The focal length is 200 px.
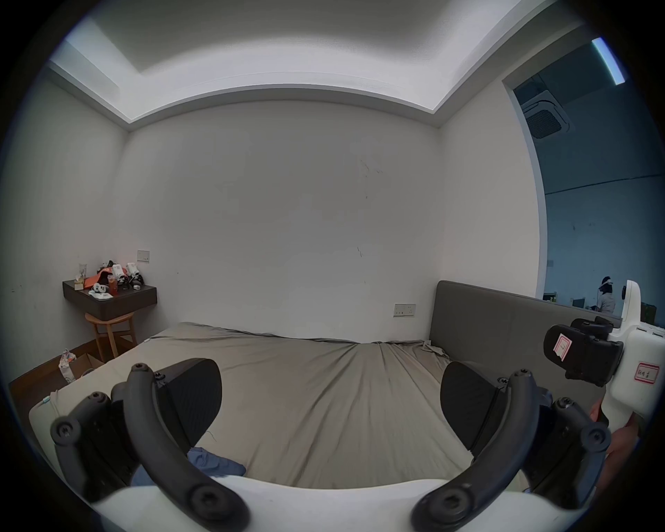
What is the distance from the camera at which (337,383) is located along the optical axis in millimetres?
857

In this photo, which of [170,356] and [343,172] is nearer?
[170,356]

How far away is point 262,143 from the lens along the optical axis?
126.7cm

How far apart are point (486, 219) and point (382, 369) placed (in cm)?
110.9

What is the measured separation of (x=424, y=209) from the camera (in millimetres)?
1399

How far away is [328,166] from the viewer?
4.334ft

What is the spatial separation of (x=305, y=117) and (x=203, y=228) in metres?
1.177

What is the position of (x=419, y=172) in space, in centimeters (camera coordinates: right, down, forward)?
(70.2, -75.6, 138.2)

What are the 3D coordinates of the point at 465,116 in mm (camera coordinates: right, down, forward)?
(1019, -1151, 999)

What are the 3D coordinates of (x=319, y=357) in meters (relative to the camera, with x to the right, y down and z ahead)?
(-0.076, 0.553, 1.116)

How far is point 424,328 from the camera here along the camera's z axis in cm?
145.1

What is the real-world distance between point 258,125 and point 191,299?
147.8cm

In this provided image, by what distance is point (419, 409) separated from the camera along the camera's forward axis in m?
0.642

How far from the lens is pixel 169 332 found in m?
1.023

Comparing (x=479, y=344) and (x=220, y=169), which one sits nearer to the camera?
(x=479, y=344)

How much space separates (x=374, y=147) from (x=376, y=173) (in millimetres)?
232

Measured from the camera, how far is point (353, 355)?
1180 millimetres

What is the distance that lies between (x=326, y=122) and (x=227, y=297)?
5.047ft

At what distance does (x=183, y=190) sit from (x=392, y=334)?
6.650ft

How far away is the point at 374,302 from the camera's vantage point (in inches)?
55.11

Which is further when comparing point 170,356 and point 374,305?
point 374,305
